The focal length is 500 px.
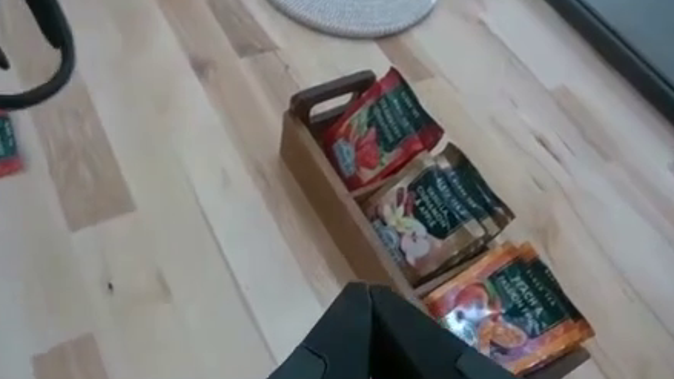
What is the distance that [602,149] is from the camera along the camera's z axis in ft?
1.53

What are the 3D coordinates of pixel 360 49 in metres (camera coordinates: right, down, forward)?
(0.021, -0.133, 0.484)

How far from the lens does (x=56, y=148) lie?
369mm

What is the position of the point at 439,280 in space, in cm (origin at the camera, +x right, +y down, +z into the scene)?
(6.4, 5.7, 31.2)

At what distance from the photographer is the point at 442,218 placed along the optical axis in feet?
1.03

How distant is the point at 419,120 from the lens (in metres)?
0.34

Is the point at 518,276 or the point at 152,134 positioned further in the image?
the point at 152,134

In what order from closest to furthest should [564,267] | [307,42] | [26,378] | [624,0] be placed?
1. [26,378]
2. [564,267]
3. [307,42]
4. [624,0]

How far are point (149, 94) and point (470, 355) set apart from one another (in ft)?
1.30

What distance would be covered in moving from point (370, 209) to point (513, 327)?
0.12 metres

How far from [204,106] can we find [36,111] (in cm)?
13.0

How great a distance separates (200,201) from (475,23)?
0.35 m

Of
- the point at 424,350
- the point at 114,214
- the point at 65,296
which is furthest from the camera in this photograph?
the point at 114,214

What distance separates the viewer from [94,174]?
1.190 ft

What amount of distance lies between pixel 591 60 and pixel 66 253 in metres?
0.52

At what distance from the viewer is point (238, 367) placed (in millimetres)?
305

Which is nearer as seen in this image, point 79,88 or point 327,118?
point 327,118

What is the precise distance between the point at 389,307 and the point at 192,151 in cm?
32.5

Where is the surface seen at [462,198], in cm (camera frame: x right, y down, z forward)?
(8.0, 0.6, 31.9)

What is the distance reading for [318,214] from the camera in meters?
0.37

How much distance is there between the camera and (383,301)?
95 mm

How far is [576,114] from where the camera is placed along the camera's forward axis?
0.48 metres

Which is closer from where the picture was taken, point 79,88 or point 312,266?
point 312,266
